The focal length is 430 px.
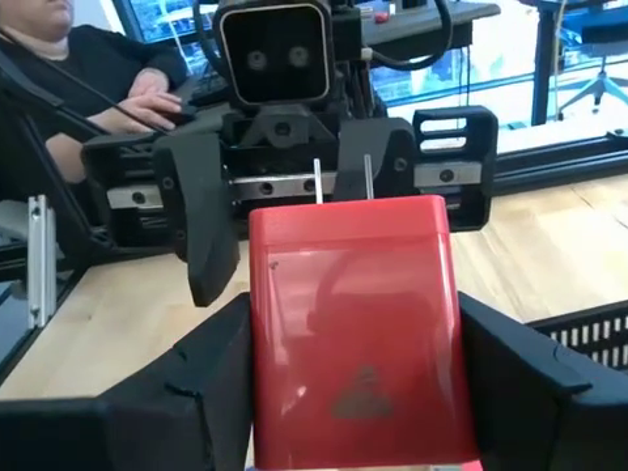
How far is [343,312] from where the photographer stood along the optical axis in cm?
8.9

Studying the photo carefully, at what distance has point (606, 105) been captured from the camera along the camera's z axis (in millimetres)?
2517

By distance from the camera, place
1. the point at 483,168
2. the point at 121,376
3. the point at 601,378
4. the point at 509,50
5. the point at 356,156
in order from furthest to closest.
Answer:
the point at 509,50
the point at 121,376
the point at 483,168
the point at 356,156
the point at 601,378

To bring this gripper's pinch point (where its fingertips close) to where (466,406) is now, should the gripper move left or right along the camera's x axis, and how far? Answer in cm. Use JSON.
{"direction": "right", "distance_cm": 1.9}

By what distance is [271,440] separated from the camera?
0.278ft

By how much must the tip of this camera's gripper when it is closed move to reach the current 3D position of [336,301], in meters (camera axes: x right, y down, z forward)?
(-0.007, -0.005, -0.020)

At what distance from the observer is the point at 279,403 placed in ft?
0.28

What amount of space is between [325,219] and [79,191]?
0.52 meters

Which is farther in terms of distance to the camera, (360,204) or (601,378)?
(360,204)

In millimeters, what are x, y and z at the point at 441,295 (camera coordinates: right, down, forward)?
(27, 13, 89)

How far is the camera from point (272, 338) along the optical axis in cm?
8.8

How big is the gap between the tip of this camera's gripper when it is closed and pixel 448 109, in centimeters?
10.7

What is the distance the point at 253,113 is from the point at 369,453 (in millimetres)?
153

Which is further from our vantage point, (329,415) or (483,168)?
(483,168)

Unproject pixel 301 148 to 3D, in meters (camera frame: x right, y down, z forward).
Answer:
(-0.005, -0.039, 0.189)

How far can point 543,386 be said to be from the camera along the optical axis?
0.07 m

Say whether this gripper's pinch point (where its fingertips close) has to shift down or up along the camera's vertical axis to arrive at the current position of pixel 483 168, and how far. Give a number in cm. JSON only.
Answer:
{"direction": "up", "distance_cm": 4.8}

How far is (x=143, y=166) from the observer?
196 mm

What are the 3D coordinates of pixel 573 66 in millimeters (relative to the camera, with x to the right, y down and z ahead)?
(1673, -1092, 2691)

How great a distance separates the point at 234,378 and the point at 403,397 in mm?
34

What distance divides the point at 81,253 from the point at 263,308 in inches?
20.75

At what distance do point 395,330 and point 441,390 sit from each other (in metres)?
0.01

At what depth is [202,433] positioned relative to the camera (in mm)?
64

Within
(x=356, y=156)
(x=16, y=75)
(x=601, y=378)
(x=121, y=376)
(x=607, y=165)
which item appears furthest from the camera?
(x=607, y=165)

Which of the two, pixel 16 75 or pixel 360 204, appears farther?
pixel 16 75

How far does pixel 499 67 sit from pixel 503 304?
123.52 inches

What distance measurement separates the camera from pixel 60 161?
51.4 cm
